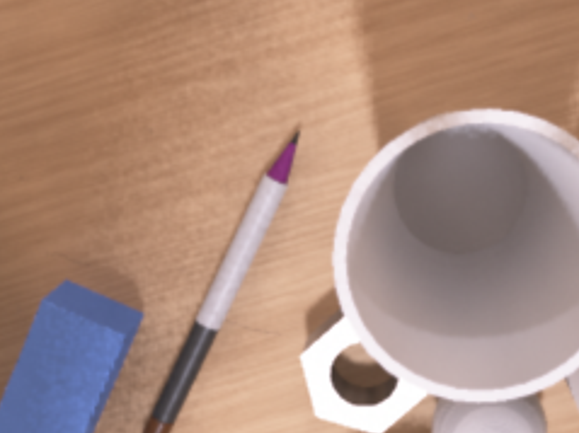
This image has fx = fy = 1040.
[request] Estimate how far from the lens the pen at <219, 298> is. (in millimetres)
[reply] 360 mm
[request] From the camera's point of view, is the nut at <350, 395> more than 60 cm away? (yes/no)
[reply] No
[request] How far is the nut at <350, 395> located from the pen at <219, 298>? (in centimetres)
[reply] 5.6 cm
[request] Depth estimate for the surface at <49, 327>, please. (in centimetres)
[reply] 35.0 cm
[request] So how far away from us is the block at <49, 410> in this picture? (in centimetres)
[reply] 35.6 cm
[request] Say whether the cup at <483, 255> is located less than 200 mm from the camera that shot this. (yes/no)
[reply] No
